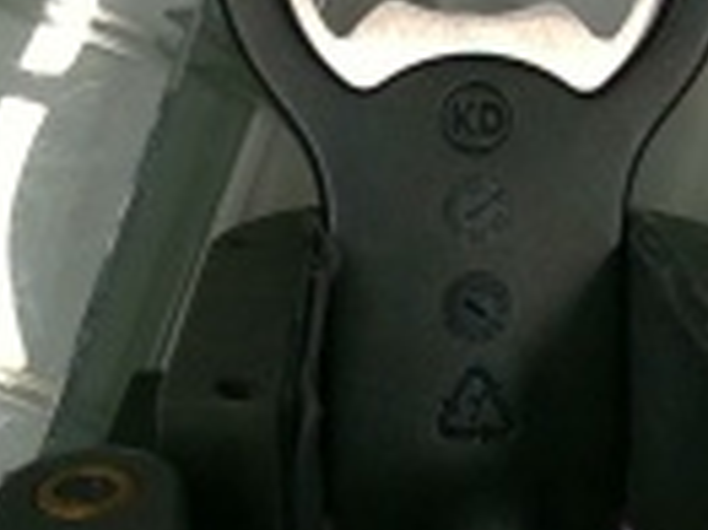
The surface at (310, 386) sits 8 centimetres from the camera.
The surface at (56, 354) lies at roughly 16 centimetres from the camera.
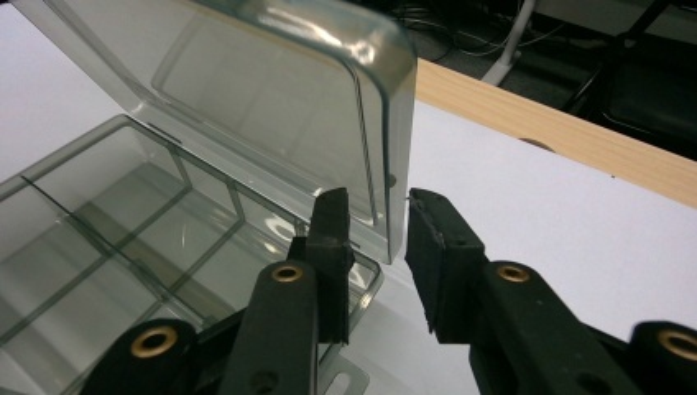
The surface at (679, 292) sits 21 centimetres from the camera.
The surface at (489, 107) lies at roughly 35 centimetres from the camera.
